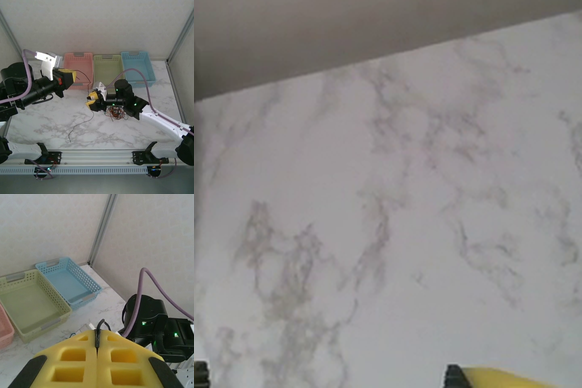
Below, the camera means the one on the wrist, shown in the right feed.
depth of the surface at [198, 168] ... 56.6 centimeters
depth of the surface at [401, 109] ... 59.3 centimeters
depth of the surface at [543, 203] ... 49.6 centimeters
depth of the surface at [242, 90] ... 64.4 centimeters
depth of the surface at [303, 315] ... 44.9 centimeters
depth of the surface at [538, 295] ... 44.2 centimeters
